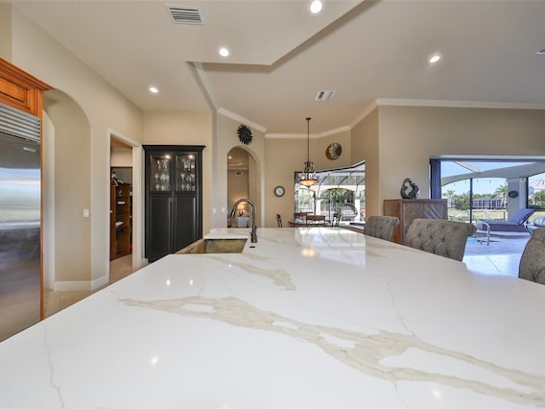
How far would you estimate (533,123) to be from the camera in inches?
175

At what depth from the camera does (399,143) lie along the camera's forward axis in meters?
4.21

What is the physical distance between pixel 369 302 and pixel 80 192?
3616 millimetres

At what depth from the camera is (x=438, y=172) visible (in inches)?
178

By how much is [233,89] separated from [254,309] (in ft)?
12.7

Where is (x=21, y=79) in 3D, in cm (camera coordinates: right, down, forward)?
(-189, -94, 172)

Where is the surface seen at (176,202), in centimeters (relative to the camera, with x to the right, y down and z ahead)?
(-172, -4, 409)

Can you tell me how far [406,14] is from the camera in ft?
7.46

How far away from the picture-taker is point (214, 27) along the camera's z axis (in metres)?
2.16

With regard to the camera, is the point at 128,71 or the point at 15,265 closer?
the point at 15,265

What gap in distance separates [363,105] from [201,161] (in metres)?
3.23

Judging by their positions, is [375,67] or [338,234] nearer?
[338,234]

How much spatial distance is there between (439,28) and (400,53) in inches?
17.6

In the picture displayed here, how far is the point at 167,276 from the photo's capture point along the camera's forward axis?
0.89m

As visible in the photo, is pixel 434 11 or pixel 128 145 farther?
pixel 128 145

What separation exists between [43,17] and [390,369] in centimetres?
352

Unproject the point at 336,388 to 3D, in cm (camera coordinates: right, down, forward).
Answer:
(10, 29, 36)

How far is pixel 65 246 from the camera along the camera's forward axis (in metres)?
2.98

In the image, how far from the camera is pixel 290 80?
3498mm

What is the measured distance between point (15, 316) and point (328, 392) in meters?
2.42

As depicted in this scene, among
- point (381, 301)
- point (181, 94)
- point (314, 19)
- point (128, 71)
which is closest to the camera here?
point (381, 301)

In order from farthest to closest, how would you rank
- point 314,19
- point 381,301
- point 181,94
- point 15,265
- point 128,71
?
point 181,94
point 128,71
point 314,19
point 15,265
point 381,301

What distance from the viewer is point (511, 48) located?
2.84 m
